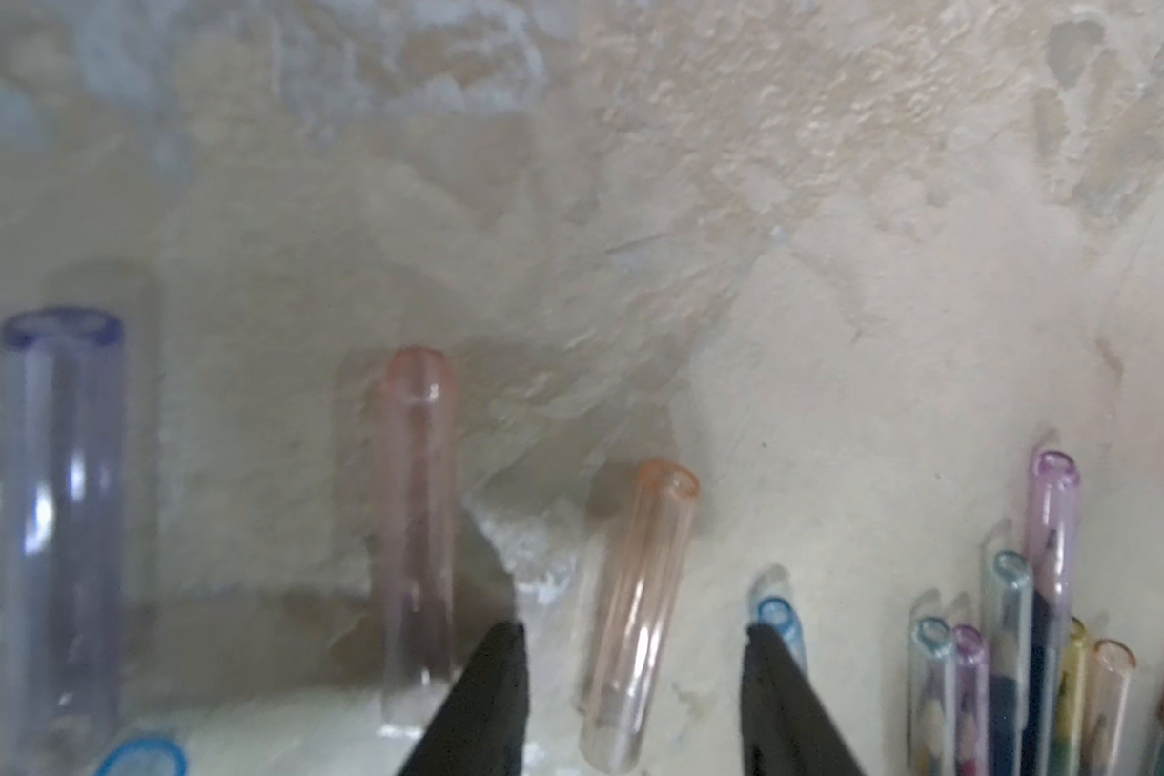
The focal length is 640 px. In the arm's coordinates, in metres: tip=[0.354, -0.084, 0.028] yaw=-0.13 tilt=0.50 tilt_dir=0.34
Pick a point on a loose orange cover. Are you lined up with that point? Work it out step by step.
Loose orange cover: at (647, 582)
Where the gripper would land: (614, 612)
Error right in the picture ~ 0.006 m
Error up in the picture ~ 0.003 m
Picture right, in the arm's axes = (cos(yaw), sin(yaw)) = (cos(-0.13), sin(-0.13)) = (0.992, -0.130)
Picture up, in the arm's axes = (-sin(yaw), cos(yaw)) = (0.130, 0.992)
Move = error right * picture right + error up * picture up = 0.006 * (0.992, -0.130) + 0.003 * (0.130, 0.992) = (0.006, 0.002) m
Goal = tip + move = (0.354, -0.084) + (0.006, 0.002) = (0.360, -0.082) m
Distance to move = sqrt(0.006**2 + 0.002**2) = 0.006 m
Lined up (within 0.02 m)? 0.006 < 0.02, so yes
